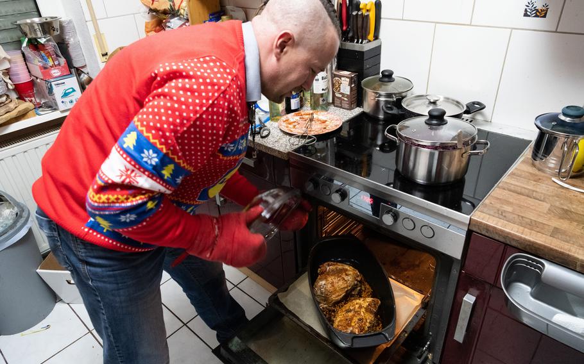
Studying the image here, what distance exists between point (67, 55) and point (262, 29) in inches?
67.8

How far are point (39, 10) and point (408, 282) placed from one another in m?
2.23

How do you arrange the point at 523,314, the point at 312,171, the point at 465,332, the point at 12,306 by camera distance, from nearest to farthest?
the point at 523,314 → the point at 465,332 → the point at 312,171 → the point at 12,306

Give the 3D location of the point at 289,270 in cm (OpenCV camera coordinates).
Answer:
(-1, 38, 163)

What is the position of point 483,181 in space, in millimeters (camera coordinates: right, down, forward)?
(531, -1, 1043)

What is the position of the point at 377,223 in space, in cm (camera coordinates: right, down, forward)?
(25, 12, 111)

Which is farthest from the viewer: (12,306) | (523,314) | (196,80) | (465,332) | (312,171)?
(12,306)

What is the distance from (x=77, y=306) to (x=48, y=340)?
0.67 ft

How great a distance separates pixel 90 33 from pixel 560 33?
211 centimetres

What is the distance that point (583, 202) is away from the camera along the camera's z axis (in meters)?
0.91

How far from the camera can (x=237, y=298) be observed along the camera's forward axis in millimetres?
1849

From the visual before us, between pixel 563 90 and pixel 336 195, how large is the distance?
2.63 feet

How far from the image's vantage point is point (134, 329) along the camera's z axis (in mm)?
1032

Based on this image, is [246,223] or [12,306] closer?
[246,223]

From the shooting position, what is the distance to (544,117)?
1033 mm

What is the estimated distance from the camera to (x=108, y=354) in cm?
108

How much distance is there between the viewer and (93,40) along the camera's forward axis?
2027 millimetres

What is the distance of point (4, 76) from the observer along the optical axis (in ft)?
5.97

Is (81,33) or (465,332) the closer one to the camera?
(465,332)

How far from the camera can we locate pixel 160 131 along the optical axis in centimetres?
65

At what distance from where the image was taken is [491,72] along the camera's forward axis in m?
1.31

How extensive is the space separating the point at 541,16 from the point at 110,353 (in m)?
1.63

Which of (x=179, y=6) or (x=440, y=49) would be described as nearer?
(x=440, y=49)
